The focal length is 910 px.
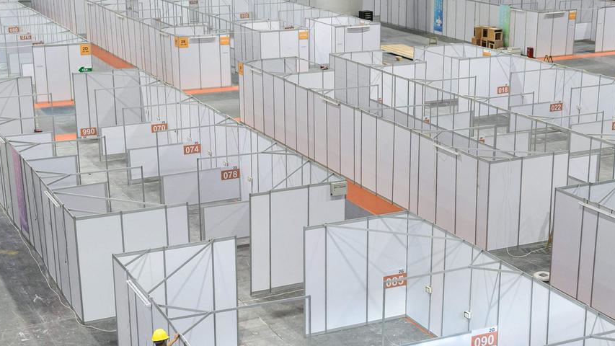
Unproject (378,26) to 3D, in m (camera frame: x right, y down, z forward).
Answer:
(3.19, -6.61, 41.12)

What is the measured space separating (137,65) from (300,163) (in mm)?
22243

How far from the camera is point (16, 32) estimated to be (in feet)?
142

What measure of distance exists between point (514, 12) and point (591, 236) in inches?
1066

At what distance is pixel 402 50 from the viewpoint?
45485 millimetres

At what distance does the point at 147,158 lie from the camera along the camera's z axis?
87.4ft

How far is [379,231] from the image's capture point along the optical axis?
60.8 feet

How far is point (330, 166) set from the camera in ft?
92.3

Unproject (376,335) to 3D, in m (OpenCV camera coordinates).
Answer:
(1.42, 3.33, 18.64)

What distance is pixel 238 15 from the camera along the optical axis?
49.8 meters

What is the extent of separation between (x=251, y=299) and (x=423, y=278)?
3.98 metres

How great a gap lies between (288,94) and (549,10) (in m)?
20.5

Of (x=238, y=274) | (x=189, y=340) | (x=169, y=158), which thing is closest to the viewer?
(x=189, y=340)

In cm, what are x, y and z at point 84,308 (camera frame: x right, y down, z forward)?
(-450, 274, 1871)

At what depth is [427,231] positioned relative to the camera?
18690 millimetres

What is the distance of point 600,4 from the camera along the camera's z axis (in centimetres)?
4671

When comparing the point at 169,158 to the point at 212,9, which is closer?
the point at 169,158

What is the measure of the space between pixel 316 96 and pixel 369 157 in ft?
10.2

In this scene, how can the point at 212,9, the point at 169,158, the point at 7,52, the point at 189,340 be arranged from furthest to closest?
1. the point at 212,9
2. the point at 7,52
3. the point at 169,158
4. the point at 189,340

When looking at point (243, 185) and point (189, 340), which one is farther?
point (243, 185)

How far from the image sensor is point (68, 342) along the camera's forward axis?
60.8 feet

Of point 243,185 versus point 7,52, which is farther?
point 7,52

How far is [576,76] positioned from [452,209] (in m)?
11.3
